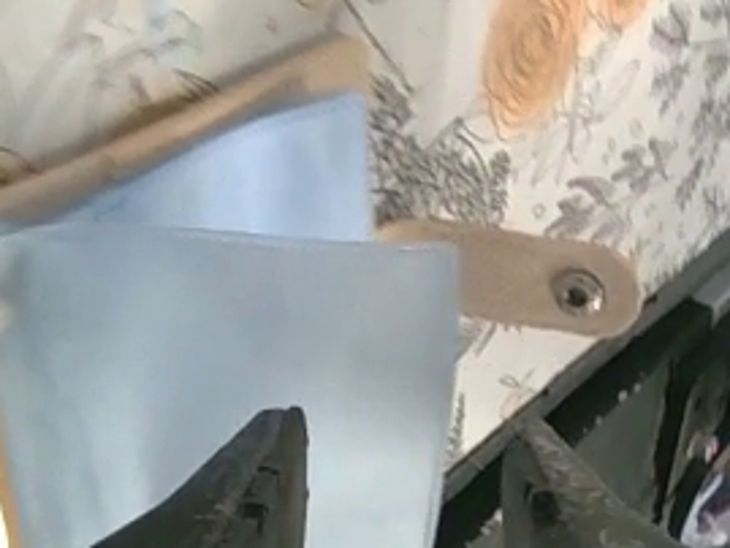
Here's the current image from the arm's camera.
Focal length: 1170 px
Where along the depth axis is the point at (x=259, y=435), counting from the camera? Use meters. 0.131 m
How far does the camera sit from the point at (x=590, y=481)? Use meters. 0.116 m
Depth-wise, the point at (x=489, y=394) or the point at (x=101, y=505): which comes first? The point at (x=101, y=505)
